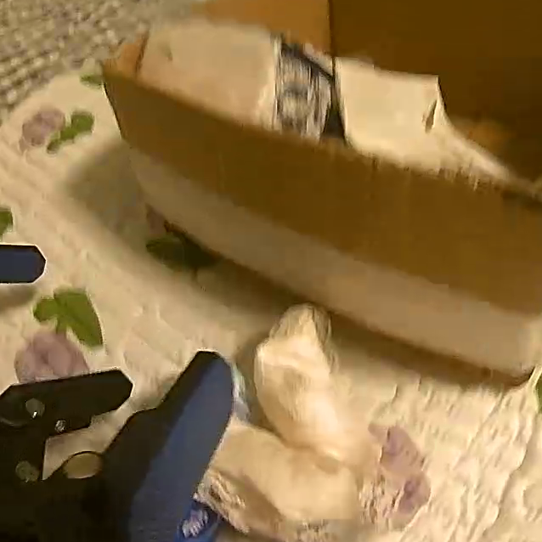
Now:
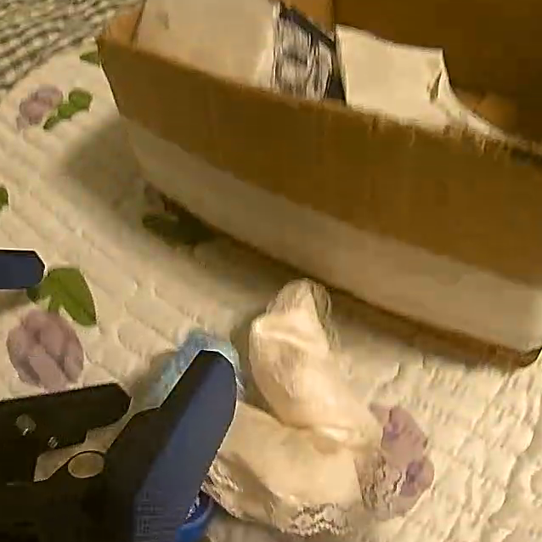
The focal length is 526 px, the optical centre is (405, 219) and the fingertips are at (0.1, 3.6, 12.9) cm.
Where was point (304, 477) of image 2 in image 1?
[307, 494]
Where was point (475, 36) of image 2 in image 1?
[470, 64]
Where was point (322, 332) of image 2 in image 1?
[323, 356]
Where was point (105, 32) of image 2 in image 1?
[110, 64]
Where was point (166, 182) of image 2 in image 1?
[168, 207]
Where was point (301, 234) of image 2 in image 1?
[301, 261]
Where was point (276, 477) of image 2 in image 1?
[280, 494]
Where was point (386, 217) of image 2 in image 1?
[384, 248]
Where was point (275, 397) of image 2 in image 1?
[279, 419]
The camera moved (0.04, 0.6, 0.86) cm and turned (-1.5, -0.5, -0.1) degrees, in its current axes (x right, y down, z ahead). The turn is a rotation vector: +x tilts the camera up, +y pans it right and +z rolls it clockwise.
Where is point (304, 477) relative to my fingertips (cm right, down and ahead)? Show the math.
Match in image 1: (307, 494)
Lens distortion: too large to triangulate
Estimated depth ≈ 12.6 cm
Right of the camera ≈ -2.7 cm
Down from the camera ≈ 6.9 cm
From the fingertips = (right, down, depth) − fingertips = (-2.7, 6.9, 12.6) − (0.1, 3.6, 12.9) = (-2.8, 3.3, -0.3) cm
If I closed now, would that point be between the fingertips? no
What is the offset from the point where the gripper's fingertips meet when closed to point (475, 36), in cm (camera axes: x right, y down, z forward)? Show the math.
Match in image 1: (470, 64)
Lens distortion: too large to triangulate
Estimated depth ≈ 30.9 cm
Right of the camera ≈ 4.3 cm
Down from the camera ≈ -11.3 cm
From the fingertips = (right, down, depth) − fingertips = (4.3, -11.3, 30.9) − (0.1, 3.6, 12.9) = (4.2, -14.9, 18.0) cm
If I closed now, would that point be between the fingertips? no
